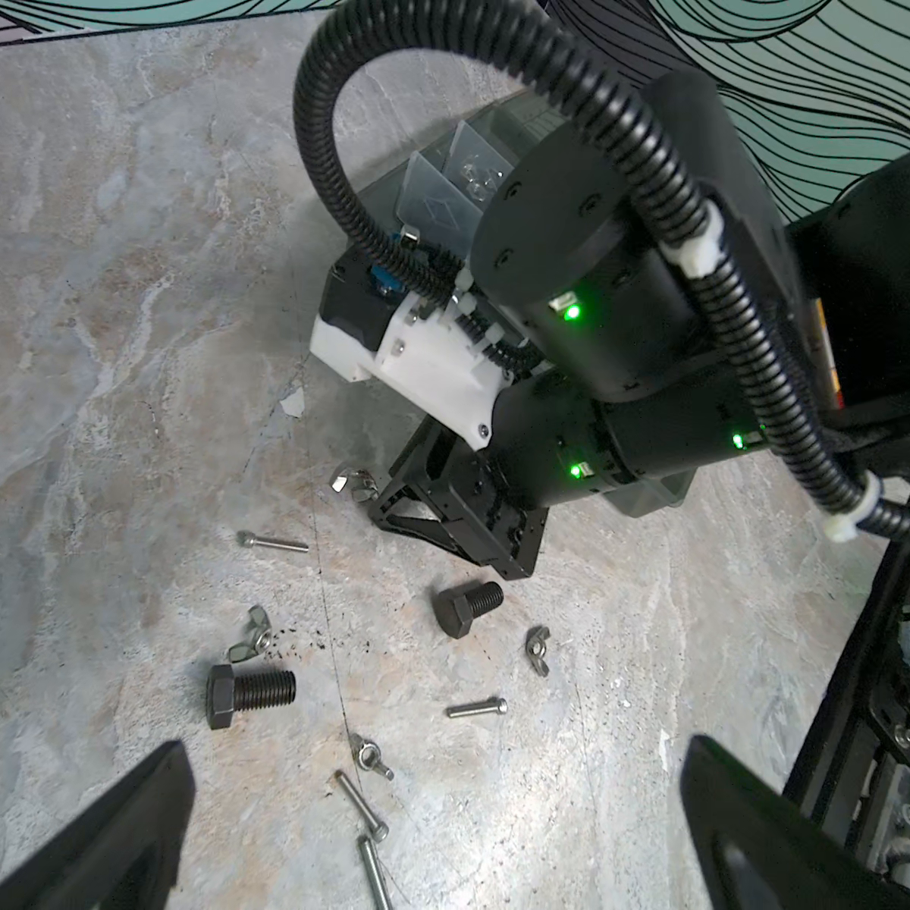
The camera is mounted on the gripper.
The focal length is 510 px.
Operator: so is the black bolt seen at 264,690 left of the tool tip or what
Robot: yes
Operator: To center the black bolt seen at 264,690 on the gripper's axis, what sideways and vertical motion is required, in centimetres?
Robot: left 8.6 cm / down 11.9 cm
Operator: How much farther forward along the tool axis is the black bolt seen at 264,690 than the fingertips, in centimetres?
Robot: about 11.5 cm
